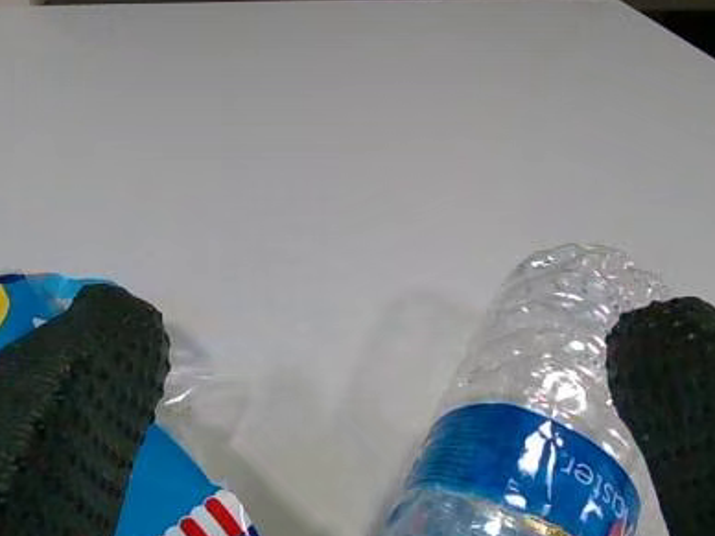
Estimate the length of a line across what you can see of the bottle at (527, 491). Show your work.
Real size ≈ 4.6 cm
Endpoints: (414, 465), (636, 517)
Size in the image = √((636 − 414)² + (517 − 465)²) = 228 px
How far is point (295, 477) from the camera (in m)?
0.205
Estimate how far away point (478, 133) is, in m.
0.397
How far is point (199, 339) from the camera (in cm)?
25.1
